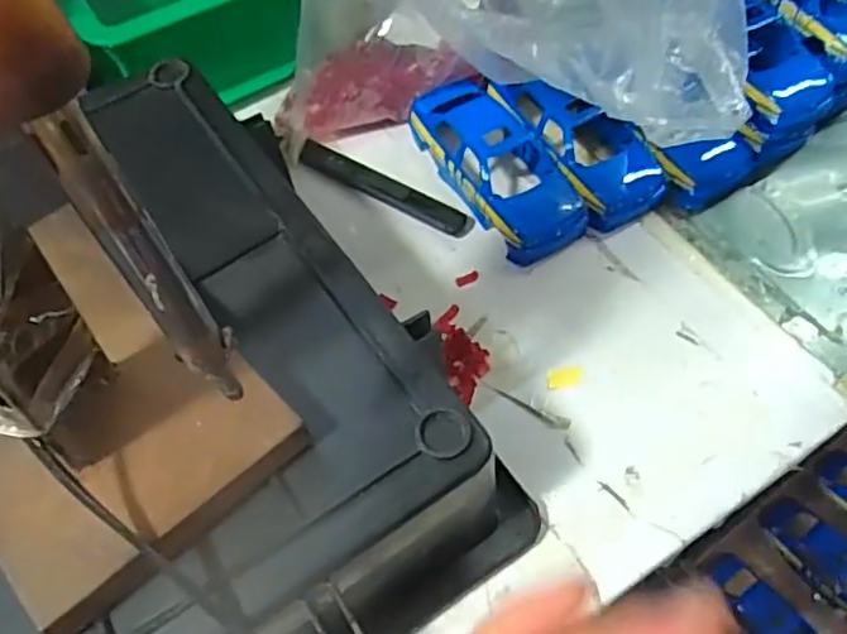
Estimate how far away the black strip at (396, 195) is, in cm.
44.3
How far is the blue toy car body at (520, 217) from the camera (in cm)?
42.8
